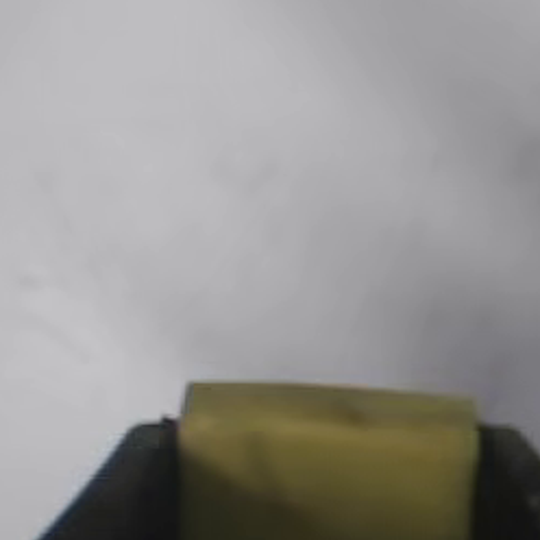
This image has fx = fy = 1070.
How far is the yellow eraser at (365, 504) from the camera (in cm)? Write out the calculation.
True span ≈ 2.9 cm
Edge pixels: (182, 491), (471, 512)
Span in pixels = √((471 − 182)² + (512 − 491)²) = 290 px
Depth = focal length × true span / span in pixels = 1070 × 2.9 / 290 = 10.7 cm
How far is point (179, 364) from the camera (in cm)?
23.8
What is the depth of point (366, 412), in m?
0.111
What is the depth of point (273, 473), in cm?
10.9
